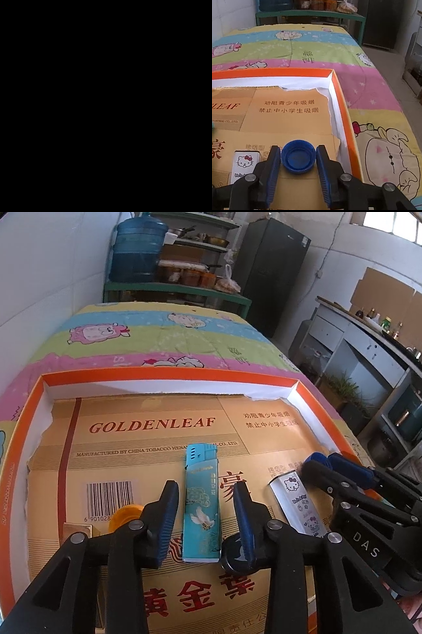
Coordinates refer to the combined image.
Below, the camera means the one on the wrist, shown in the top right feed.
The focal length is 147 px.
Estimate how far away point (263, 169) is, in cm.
9.0
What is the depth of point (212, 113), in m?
0.175
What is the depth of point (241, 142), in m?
0.144
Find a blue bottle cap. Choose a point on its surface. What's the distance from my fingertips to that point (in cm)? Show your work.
Where the fingertips would meet: pixel (300, 152), depth ~ 12.9 cm
Blue bottle cap: pixel (298, 157), depth ~ 12.9 cm
Forward = object depth - fingertip depth = 12.9 - 12.9 = 0.0 cm
Right of the fingertips ~ -0.2 cm
Down from the fingertips ~ 0.5 cm
Straight-line distance = sqrt(forward**2 + right**2 + down**2) = sqrt(0.0**2 + (-0.2)**2 + 0.5**2) = 0.5 cm
